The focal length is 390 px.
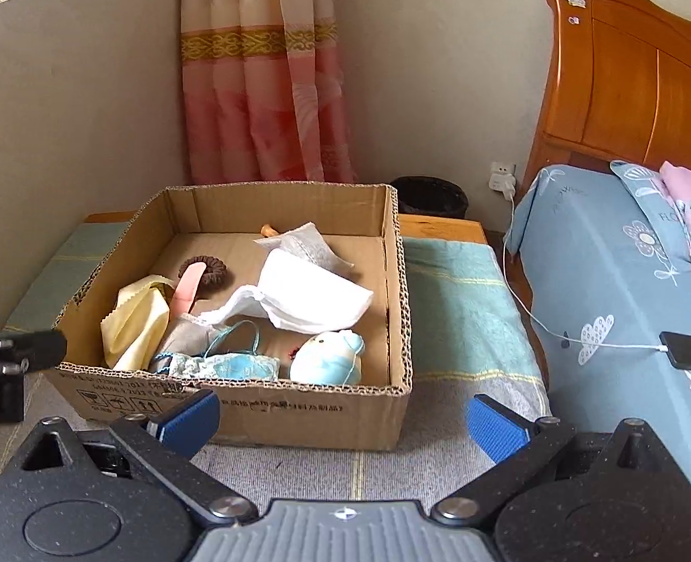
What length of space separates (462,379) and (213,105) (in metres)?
0.735

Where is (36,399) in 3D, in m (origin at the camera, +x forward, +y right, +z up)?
(0.255, -0.282, -0.102)

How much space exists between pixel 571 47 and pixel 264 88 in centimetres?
81.1

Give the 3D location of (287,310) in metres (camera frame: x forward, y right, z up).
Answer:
(0.276, -0.042, -0.021)

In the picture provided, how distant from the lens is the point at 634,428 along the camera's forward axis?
7.2 centimetres

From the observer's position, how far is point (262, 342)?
29.2cm

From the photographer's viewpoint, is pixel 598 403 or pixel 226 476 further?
pixel 598 403

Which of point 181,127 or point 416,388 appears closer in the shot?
point 416,388

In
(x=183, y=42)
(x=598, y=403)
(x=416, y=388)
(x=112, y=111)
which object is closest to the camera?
(x=416, y=388)

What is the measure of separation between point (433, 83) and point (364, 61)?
0.707ft

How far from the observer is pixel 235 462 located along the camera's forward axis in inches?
9.25

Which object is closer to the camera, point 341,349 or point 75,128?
point 341,349

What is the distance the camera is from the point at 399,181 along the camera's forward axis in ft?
3.971

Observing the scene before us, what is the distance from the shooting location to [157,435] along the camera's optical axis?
0.280 ft

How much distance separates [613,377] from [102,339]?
2.437 feet

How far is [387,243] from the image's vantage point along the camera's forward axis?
369 mm

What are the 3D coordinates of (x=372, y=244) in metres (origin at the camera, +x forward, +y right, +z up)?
(0.407, 0.028, 0.039)

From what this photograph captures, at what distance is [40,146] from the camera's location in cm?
36.3

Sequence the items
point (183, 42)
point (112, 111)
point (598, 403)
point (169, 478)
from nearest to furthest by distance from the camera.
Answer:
point (169, 478), point (112, 111), point (598, 403), point (183, 42)

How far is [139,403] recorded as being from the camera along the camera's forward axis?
21.5 cm

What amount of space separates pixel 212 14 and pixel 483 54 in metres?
0.769

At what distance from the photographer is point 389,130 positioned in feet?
3.768

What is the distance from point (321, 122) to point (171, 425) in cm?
89.9
